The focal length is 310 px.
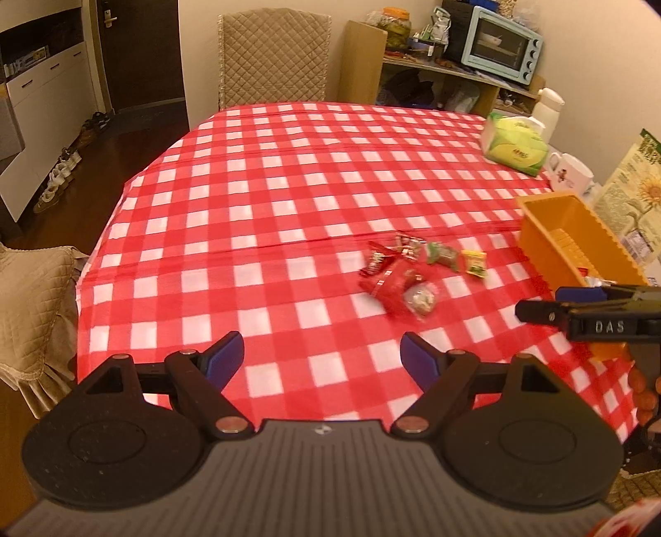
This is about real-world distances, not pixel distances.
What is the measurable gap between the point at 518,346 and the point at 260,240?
0.316 metres

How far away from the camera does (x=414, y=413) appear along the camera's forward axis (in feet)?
0.205

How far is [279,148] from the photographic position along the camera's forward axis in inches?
18.81

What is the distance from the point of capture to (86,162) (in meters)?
1.719

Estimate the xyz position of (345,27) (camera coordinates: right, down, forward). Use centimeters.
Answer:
(10.2, -104.7, 108.3)

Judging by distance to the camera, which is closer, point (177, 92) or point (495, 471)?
point (495, 471)

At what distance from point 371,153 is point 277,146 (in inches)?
6.30

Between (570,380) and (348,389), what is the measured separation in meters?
0.260

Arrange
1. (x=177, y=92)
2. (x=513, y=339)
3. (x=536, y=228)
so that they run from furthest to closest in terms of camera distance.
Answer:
(x=177, y=92), (x=536, y=228), (x=513, y=339)

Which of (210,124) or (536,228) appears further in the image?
(210,124)

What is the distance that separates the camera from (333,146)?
19.66 inches

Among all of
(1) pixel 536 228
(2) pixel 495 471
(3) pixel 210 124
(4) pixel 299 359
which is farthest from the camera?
(3) pixel 210 124

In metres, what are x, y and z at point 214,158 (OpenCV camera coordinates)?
(-0.173, -0.165, 0.453)

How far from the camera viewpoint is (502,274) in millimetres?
345

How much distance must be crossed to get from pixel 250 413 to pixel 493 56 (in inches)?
61.38

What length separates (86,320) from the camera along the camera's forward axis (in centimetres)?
25.2

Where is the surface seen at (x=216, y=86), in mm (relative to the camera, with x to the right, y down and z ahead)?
(-481, -791, 1178)

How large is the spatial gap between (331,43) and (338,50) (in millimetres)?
48

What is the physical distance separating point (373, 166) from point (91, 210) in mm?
1703

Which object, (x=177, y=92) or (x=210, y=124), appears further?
(x=177, y=92)

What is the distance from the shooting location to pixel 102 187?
153.6 centimetres

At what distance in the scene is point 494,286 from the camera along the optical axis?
1.088 ft

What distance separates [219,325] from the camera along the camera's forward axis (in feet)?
0.890
